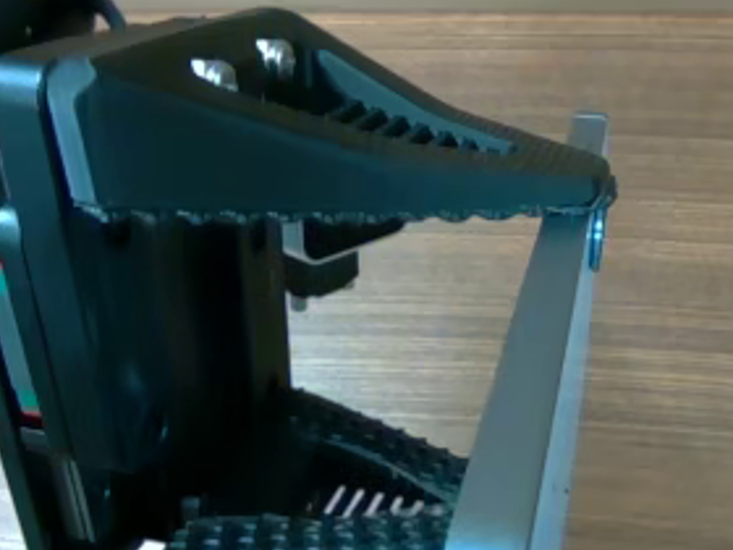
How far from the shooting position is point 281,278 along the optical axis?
20.5cm

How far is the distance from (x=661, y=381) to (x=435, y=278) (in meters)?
0.138

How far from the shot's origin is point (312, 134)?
0.132 metres

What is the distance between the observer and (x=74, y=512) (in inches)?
6.80

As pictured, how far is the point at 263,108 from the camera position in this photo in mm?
134

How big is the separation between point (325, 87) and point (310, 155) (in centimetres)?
4.1

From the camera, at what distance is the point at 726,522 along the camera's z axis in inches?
14.65

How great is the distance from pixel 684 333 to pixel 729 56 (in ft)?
0.629

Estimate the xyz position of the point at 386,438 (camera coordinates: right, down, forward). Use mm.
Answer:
(5, 39, 202)

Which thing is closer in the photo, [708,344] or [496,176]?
[496,176]

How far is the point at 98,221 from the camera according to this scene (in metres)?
0.142

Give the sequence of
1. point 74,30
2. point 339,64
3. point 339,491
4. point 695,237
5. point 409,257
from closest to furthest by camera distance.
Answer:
1. point 339,64
2. point 339,491
3. point 74,30
4. point 695,237
5. point 409,257

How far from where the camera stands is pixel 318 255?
9.06 inches

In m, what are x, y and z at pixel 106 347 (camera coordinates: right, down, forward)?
(-0.042, 0.012, 0.148)

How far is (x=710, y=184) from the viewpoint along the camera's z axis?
0.464m

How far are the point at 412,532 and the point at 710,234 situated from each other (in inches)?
13.43

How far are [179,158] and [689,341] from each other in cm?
35.4

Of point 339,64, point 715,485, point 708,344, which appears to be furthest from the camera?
point 708,344

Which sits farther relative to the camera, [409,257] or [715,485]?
[409,257]

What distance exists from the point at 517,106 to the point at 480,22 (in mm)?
77

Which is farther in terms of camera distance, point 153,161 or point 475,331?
point 475,331

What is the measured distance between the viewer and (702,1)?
0.521 meters

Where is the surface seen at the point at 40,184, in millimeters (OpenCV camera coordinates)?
(-47, -13, 135)
